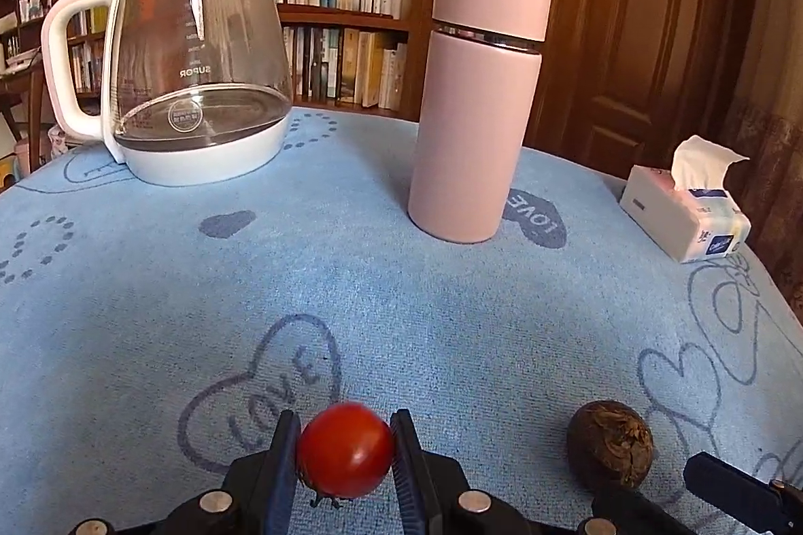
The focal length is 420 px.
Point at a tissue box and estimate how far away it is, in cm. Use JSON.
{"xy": [694, 223], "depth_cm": 23.9}
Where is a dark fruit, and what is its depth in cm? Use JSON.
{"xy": [611, 448], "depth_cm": 13.0}
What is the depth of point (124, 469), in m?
0.13
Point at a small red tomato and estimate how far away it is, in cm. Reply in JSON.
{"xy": [347, 448], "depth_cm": 10.4}
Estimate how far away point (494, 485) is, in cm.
14.0
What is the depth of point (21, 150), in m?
1.57
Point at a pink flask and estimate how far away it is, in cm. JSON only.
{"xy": [483, 71], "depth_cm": 17.8}
